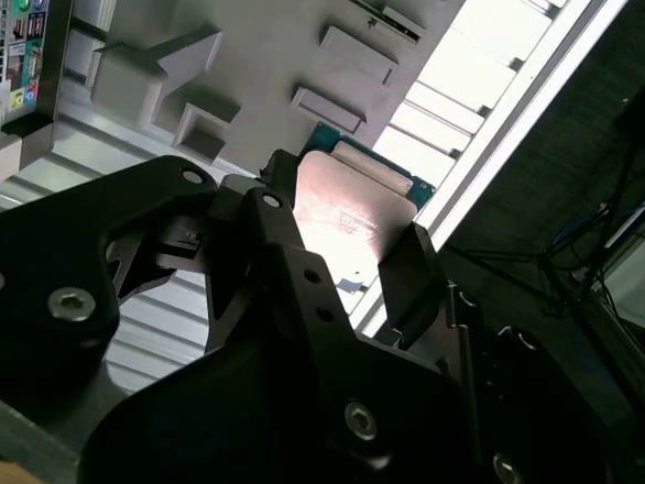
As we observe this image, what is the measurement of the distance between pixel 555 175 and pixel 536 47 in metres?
1.057

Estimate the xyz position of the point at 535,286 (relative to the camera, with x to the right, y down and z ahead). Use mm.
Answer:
(683, 143, 1406)

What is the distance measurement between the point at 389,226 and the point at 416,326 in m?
0.037

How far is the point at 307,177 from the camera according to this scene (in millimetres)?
137

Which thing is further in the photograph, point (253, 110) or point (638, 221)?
point (638, 221)

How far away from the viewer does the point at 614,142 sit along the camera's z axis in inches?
46.72

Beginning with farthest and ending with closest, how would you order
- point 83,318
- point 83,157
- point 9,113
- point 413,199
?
1. point 83,157
2. point 9,113
3. point 413,199
4. point 83,318

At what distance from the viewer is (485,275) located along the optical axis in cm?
140.3

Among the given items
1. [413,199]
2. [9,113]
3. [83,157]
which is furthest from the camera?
[83,157]

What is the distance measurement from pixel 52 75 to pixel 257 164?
6.61 inches

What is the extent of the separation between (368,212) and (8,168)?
297 mm

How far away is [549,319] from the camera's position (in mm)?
1514

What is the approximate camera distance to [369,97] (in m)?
0.334

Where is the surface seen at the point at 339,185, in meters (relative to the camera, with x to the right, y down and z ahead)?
(0.005, -0.018, 0.139)

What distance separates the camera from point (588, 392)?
170.7 cm

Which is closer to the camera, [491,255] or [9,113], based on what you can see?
[9,113]

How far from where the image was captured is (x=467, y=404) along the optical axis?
77 mm

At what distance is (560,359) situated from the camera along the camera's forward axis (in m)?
1.620

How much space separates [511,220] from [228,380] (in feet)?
4.547

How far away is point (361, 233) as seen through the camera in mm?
149

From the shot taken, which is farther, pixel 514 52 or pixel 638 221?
pixel 638 221

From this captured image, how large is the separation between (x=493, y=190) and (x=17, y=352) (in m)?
1.336

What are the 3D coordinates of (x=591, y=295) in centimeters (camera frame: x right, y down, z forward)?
(66.0, 13.1, 107.4)
